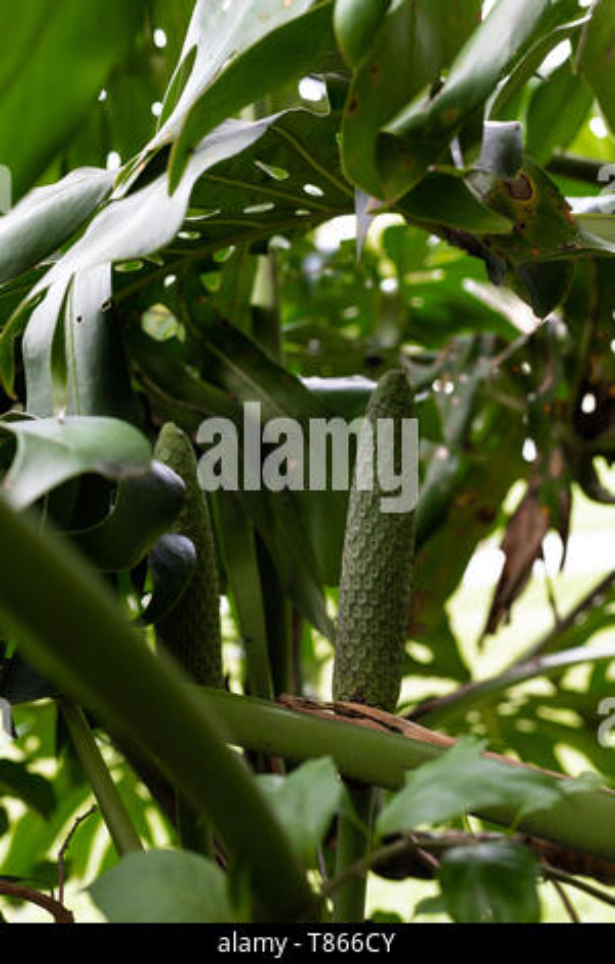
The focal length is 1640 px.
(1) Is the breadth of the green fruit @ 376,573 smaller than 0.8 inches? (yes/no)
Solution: No
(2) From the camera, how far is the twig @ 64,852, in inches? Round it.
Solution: Approx. 44 inches
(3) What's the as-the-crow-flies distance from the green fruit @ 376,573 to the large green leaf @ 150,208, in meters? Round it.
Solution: Approx. 0.30 meters
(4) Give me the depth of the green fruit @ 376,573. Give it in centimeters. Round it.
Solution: Approx. 111 centimeters
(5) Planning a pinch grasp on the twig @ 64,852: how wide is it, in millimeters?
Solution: Approx. 4 millimeters
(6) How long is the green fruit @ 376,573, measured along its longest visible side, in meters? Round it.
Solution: Approx. 0.23 meters
